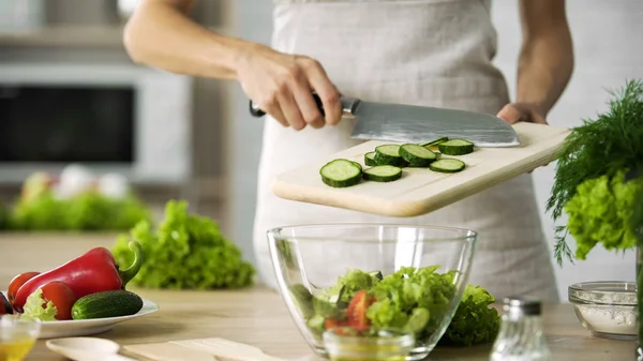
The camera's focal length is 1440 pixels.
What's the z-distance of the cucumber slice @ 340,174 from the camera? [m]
about 1.60 m
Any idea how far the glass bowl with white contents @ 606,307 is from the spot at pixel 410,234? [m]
about 0.26 m
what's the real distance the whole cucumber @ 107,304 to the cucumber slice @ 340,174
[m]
about 0.30 m
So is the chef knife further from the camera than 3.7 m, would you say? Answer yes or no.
no
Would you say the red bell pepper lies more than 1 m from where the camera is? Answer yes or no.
yes
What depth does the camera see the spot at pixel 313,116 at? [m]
about 1.88 m
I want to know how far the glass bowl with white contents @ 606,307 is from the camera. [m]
about 1.59 m
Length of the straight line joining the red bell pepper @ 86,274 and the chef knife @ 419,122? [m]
about 0.46 m
